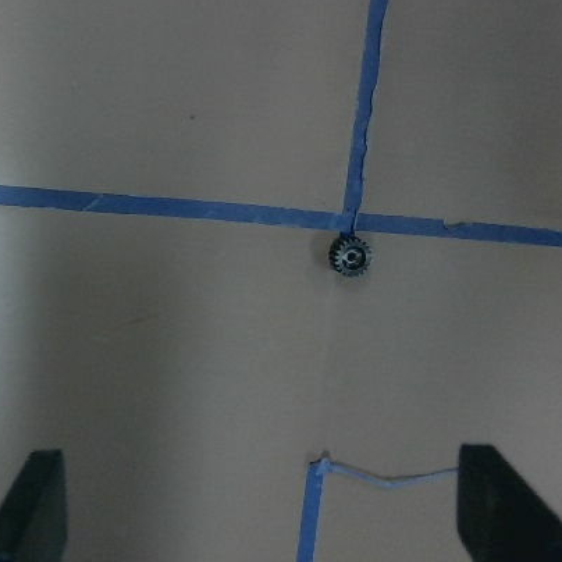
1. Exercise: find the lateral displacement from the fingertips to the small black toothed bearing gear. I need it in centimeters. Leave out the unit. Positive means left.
-6.4
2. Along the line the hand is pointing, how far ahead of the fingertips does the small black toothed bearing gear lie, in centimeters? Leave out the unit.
19.7
